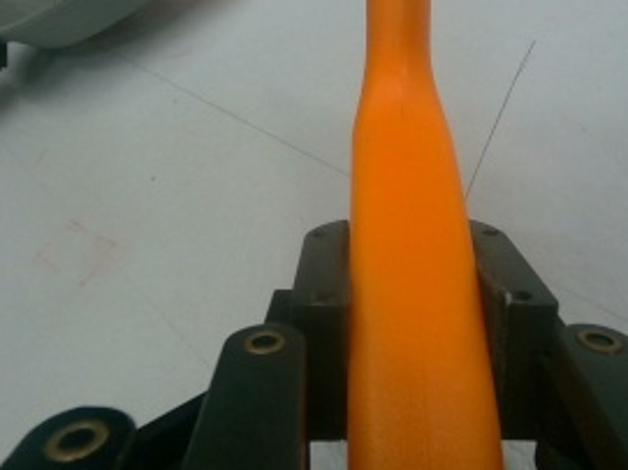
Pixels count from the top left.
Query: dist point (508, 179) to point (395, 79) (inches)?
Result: roughly 3.2 in
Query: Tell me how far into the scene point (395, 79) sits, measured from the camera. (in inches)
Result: roughly 4.7 in
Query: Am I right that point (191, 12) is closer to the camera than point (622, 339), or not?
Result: nope
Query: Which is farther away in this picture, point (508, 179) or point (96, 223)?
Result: point (96, 223)
